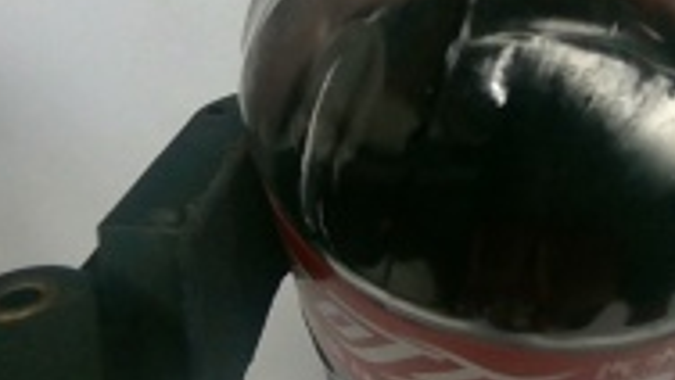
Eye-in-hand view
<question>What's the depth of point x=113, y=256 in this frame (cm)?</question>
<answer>7.5 centimetres</answer>
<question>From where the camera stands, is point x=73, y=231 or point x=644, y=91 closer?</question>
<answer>Point x=644, y=91</answer>
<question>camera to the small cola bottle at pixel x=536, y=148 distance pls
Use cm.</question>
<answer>6.4 centimetres</answer>
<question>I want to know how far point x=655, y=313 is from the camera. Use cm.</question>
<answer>6.7 centimetres</answer>
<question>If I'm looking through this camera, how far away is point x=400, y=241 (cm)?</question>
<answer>7.0 centimetres</answer>
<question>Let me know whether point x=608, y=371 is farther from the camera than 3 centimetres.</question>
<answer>Yes</answer>
